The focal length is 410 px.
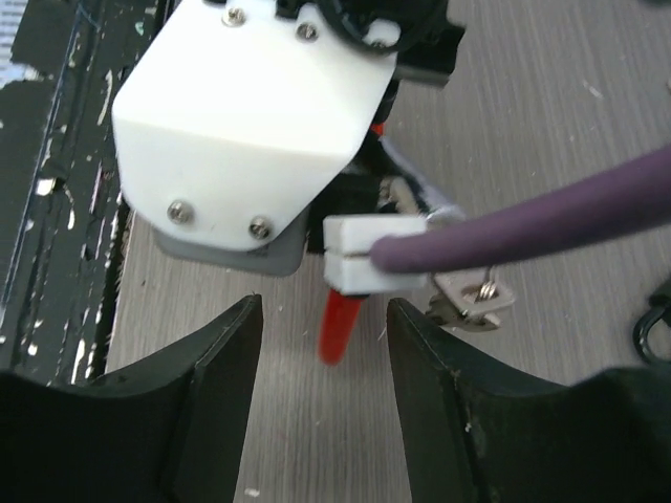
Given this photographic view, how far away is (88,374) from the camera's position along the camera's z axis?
0.254m

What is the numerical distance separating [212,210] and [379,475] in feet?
0.711

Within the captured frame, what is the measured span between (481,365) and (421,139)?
0.276 m

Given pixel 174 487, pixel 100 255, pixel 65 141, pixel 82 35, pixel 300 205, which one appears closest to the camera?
pixel 174 487

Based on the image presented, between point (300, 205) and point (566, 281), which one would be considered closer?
point (300, 205)

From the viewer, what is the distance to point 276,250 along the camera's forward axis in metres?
0.109

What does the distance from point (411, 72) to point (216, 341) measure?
9.4cm

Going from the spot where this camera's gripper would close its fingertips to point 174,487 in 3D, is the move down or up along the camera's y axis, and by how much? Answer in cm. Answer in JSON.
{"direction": "down", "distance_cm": 2.3}

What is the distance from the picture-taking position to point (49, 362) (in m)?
0.254

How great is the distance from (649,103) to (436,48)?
0.365 meters

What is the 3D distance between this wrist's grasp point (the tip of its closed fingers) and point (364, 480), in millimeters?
156

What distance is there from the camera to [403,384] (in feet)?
0.387

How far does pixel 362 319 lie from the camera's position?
28.0 cm

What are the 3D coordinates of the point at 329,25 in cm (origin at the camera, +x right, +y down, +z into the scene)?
(0.0, -6.2, 11.0)

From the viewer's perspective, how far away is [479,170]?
1.073 feet

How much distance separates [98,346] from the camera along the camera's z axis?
0.260 meters

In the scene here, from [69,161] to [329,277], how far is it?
0.291 meters

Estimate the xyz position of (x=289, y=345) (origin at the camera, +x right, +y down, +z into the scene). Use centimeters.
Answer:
(-2.6, 5.8, 27.0)

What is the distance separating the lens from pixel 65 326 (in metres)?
0.261

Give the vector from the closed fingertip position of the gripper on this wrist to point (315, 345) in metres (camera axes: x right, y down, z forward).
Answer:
(-0.008, 0.041, 0.123)

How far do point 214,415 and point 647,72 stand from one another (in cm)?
47.7

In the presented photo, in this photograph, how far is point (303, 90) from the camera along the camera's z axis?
0.327ft

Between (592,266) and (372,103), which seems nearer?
(372,103)

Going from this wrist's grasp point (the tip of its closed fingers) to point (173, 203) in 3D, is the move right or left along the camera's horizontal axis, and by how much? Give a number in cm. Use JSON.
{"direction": "left", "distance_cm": 3.5}

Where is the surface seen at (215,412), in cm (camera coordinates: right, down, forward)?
(-2.5, 3.4, 8.9)

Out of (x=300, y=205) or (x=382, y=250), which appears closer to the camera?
(x=382, y=250)

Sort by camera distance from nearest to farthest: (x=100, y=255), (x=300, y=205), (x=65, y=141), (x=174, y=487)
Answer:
(x=174, y=487)
(x=300, y=205)
(x=100, y=255)
(x=65, y=141)
